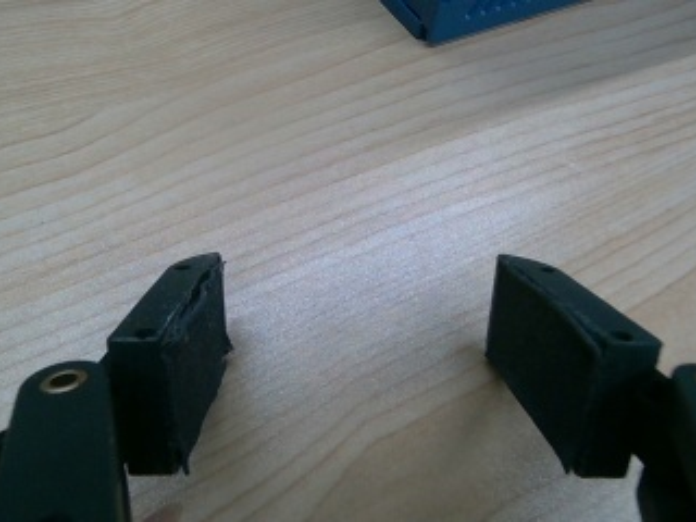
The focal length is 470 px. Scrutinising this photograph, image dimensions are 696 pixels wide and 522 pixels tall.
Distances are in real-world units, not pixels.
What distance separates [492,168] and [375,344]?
0.215 ft

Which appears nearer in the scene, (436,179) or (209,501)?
(209,501)

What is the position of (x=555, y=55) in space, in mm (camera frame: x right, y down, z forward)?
(72, -71, 169)

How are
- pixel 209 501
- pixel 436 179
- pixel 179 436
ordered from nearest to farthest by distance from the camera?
pixel 179 436 → pixel 209 501 → pixel 436 179

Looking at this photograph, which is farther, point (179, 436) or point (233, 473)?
point (233, 473)

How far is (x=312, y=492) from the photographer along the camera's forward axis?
0.301 feet

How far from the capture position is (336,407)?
10.1 cm

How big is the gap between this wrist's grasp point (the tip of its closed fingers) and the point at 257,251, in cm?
2.6

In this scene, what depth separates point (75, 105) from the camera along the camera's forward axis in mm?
139

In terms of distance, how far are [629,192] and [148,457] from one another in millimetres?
139

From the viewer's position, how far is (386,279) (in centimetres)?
11.8

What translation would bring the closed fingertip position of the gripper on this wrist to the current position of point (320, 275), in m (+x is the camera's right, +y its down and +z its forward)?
(-0.007, -0.004, 0.003)

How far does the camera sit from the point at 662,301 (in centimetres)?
12.1

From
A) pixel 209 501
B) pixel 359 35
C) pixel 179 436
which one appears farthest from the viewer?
pixel 359 35

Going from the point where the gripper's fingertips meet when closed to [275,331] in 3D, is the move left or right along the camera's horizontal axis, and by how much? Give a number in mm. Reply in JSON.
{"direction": "left", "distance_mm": 17}

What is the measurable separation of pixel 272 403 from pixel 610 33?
0.176 m

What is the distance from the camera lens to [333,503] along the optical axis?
91 mm

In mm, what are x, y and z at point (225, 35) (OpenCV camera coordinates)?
(-43, -79, 161)

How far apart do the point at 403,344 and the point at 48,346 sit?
0.263 feet

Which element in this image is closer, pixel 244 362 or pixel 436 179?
pixel 244 362

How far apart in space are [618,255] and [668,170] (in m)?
0.038

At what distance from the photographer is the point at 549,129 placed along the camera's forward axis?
15.0cm

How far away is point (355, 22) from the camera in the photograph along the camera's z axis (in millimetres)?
170

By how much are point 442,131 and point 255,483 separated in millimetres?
109

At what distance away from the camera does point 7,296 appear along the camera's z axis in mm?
106

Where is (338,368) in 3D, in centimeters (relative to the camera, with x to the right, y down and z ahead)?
(-0.2, 2.4, 10.5)

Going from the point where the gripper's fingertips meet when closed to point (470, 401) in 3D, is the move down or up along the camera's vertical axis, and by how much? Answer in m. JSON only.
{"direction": "down", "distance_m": 0.023}
